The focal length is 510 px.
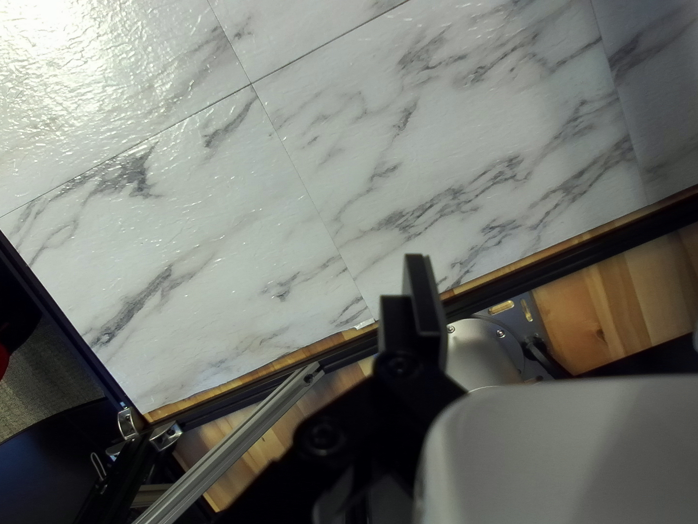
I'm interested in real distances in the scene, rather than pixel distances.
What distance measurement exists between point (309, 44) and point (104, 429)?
2.393 feet

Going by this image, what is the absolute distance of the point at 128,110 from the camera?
491 mm

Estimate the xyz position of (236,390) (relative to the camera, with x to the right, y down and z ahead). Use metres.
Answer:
(-0.131, 0.150, 0.597)

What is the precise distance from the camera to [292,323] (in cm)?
57.0

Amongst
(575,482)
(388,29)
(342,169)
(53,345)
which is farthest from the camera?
(53,345)

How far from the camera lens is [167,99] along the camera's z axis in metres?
0.487

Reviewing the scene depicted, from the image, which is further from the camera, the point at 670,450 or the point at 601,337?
the point at 601,337

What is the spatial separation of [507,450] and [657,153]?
1.730ft

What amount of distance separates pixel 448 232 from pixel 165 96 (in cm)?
30.7

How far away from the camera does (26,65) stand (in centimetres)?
47.8

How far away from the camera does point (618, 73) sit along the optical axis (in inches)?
18.57

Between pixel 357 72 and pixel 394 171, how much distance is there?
9.9cm

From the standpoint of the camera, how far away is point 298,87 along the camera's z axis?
0.482 m

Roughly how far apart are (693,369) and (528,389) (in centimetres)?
64.1

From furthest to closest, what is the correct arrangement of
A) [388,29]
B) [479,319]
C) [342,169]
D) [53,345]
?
[53,345], [479,319], [342,169], [388,29]

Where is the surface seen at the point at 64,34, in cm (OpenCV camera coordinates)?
(-25.8, -20.7, 46.9)

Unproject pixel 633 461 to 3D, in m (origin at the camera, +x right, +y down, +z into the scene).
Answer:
(0.037, 0.026, 0.066)

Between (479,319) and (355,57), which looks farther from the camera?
(479,319)

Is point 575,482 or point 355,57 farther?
point 355,57

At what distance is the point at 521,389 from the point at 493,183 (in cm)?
45.8

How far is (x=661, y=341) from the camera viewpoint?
0.577 metres

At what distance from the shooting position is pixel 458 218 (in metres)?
0.524

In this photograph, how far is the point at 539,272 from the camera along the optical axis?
0.539 meters
